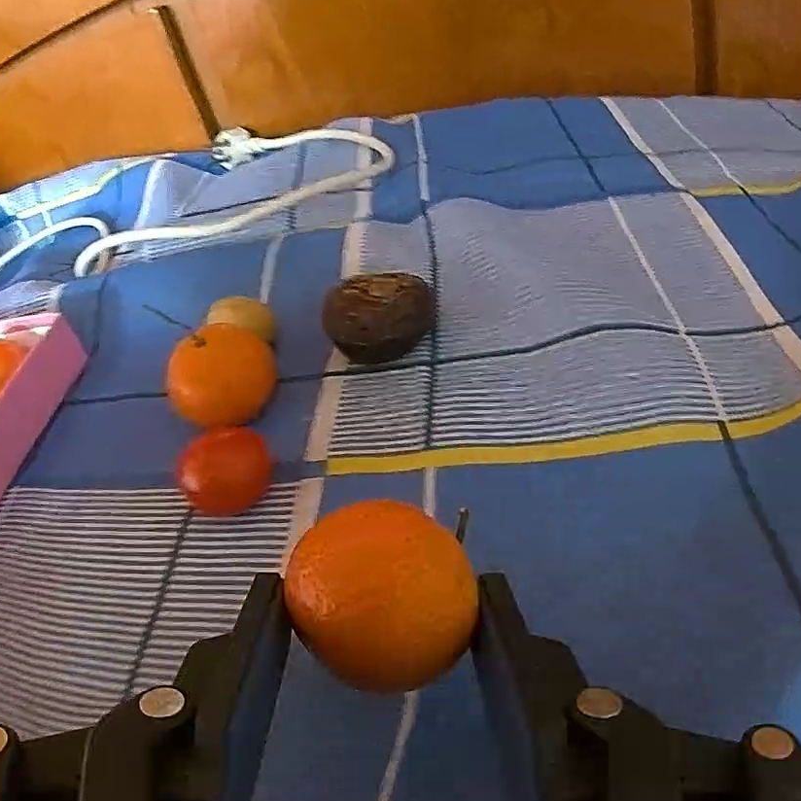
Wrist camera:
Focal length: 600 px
Operator: In Hebrew reading order, which of the dark round fruit at x=377, y=315 or the red tomato at x=226, y=470 would be read last?
Robot: the red tomato
Operator: If the photo were cut vertically halfway between the dark round fruit at x=377, y=315 and the red tomato at x=226, y=470, would the dark round fruit at x=377, y=315 be on the right or left piece?
Robot: right
